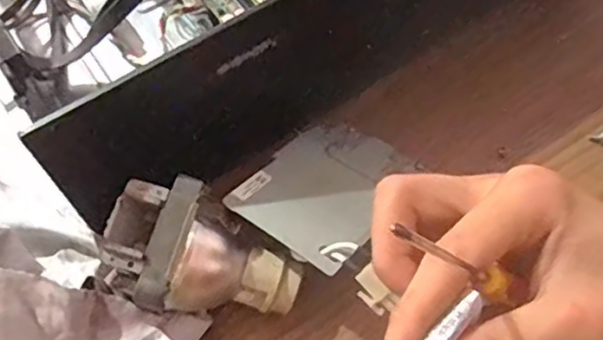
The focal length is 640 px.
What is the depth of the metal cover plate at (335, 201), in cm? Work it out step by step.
Endpoints: (379, 138), (290, 249)
True span ≈ 7.2 cm
Span in the image = √((379 - 290)² + (249 - 138)²) = 142 px
Distance from the camera = focal length · true span / span in the image = 640 · 7.2 / 142 = 32.5 cm
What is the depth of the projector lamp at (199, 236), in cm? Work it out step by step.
Endpoints: (96, 272), (303, 277)
True span ≈ 9.6 cm
Span in the image = √((303 - 96)² + (277 - 272)²) = 207 px
Distance from the camera = focal length · true span / span in the image = 640 · 9.6 / 207 = 29.7 cm
